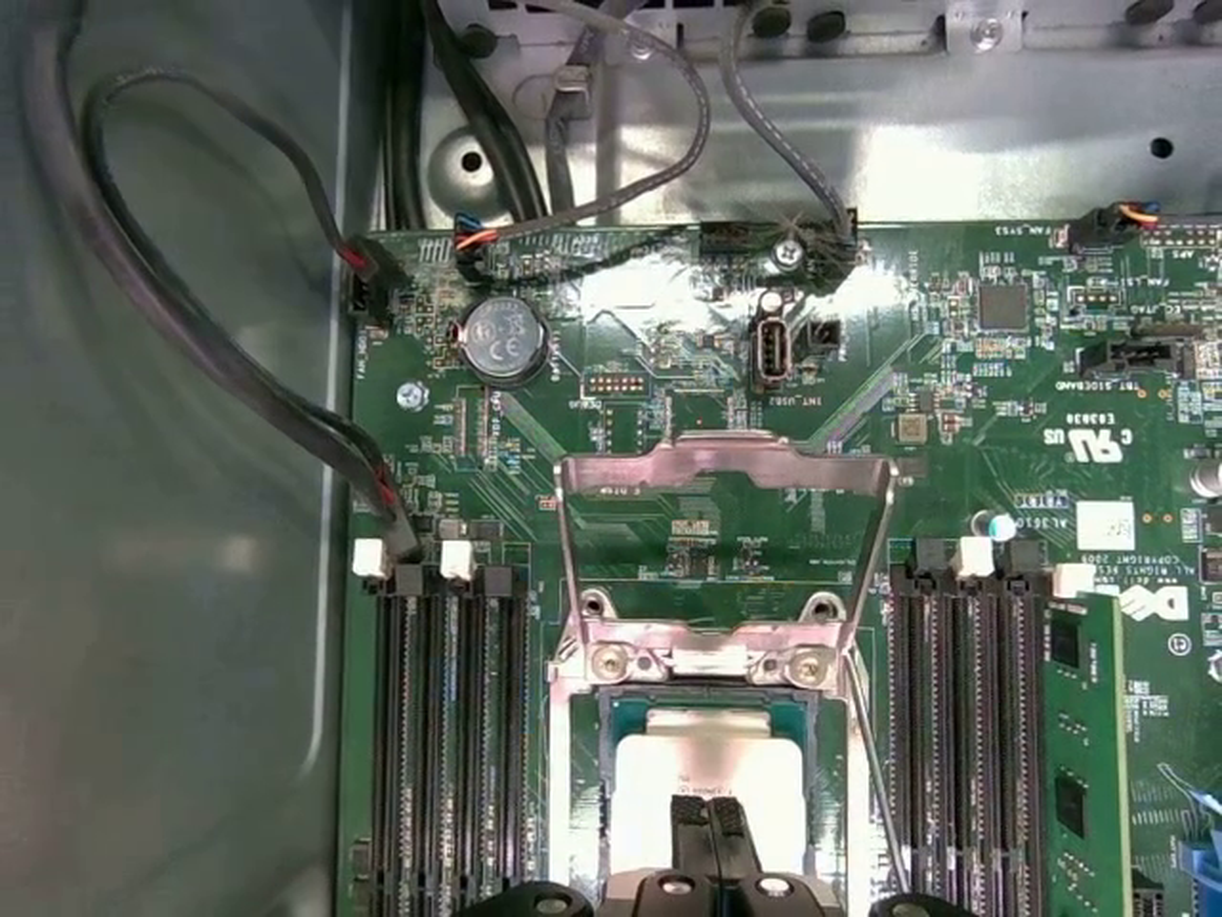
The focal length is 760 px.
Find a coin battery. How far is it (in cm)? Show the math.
Position in the image: (503, 339)
Endpoints: (464, 360), (544, 320)
Size in the image = √((544 − 464)² + (360 − 320)²) = 89 px
Actual size ≈ 2.1 cm
Distance from the camera = focal length × actual size / size in the image = 760 × 2.1 / 89 = 17.9 cm
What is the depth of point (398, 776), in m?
0.181
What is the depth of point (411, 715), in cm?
18.1
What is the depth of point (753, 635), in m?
0.179
